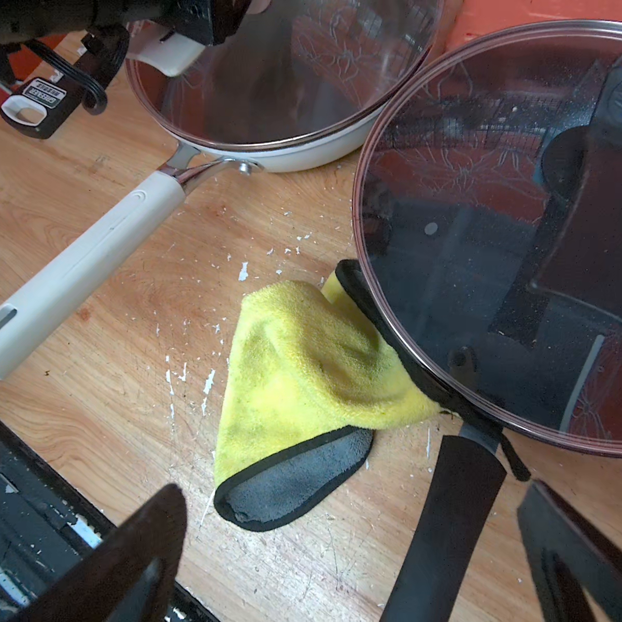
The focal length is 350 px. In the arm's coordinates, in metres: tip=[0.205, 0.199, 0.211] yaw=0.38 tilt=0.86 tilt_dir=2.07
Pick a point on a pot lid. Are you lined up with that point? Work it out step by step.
Pot lid: at (606, 203)
Spot straight below the gripper: (390, 472)
Offset right in the image ~ 0.104 m
Offset up in the image ~ 0.106 m
Image right, in the arm's axes = (cos(yaw), sin(yaw)) = (cos(0.38), sin(0.38)) = (0.929, 0.371)
Image up, in the arm's axes = (-sin(yaw), cos(yaw)) = (-0.371, 0.929)
Move = offset right * image right + offset up * image up = 0.104 * (0.929, 0.371) + 0.106 * (-0.371, 0.929) = (0.057, 0.137) m
Target = tip + move = (0.205, 0.199) + (0.057, 0.137) = (0.262, 0.336) m
Length of the move = sqrt(0.057**2 + 0.137**2) = 0.148 m
Lined up (within 0.02 m)? 0.148 >= 0.02, so no
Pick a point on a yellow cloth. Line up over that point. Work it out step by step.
Yellow cloth: at (319, 377)
Spot straight below the gripper: (390, 472)
Offset right in the image ~ -0.041 m
Offset up in the image ~ 0.055 m
Image right, in the arm's axes = (cos(yaw), sin(yaw)) = (cos(0.38), sin(0.38)) = (0.929, 0.371)
Image up, in the arm's axes = (-sin(yaw), cos(yaw)) = (-0.371, 0.929)
Move = offset right * image right + offset up * image up = -0.041 * (0.929, 0.371) + 0.055 * (-0.371, 0.929) = (-0.058, 0.036) m
Target = tip + move = (0.205, 0.199) + (-0.058, 0.036) = (0.147, 0.235) m
Length of the move = sqrt((-0.058)**2 + 0.036**2) = 0.068 m
Lined up before the move (within 0.02 m)? 0.068 >= 0.02, so no
